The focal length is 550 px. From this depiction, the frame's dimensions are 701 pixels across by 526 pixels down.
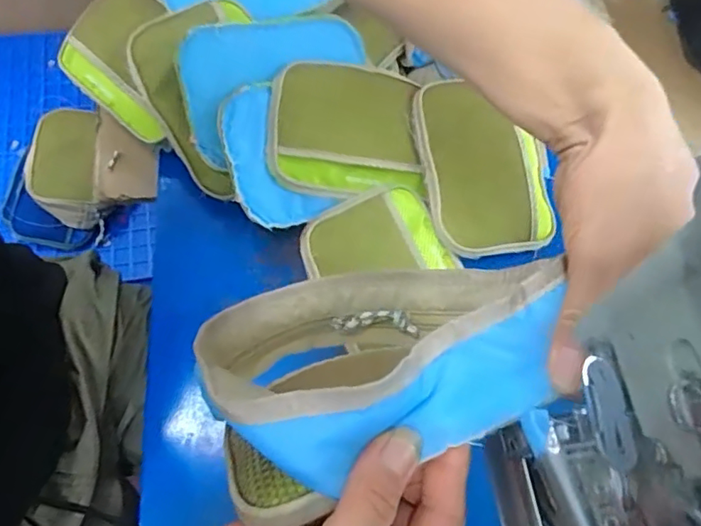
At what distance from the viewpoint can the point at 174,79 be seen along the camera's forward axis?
1.723 feet

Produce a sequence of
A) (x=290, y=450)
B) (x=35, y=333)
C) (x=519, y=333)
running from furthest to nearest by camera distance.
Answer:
(x=35, y=333), (x=519, y=333), (x=290, y=450)

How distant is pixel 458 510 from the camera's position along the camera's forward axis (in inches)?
9.08

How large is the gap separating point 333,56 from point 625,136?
0.392 m

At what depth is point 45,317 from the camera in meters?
0.512

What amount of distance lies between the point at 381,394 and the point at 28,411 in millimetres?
406

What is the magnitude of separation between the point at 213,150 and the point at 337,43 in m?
0.169

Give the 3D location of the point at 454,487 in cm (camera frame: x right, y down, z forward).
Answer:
(4.4, 9.6, 23.3)

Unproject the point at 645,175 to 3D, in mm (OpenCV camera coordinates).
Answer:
(121, -36, 223)

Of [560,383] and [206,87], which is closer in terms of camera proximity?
[560,383]

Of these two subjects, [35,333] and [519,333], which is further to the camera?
[35,333]

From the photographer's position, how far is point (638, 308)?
149 millimetres

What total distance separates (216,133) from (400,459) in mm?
390

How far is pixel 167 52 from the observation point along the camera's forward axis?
52.8cm

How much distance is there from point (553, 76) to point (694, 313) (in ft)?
0.504

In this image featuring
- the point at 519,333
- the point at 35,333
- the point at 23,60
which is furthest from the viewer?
the point at 23,60

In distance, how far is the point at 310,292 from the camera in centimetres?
38.7

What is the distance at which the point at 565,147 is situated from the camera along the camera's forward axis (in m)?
0.258

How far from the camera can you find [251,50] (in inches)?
21.27

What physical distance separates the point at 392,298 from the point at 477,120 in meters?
0.279

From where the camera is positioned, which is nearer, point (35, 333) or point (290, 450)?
point (290, 450)

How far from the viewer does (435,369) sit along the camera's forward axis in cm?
24.3

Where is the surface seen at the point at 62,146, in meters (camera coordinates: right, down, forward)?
(-0.458, -0.186, 0.876)
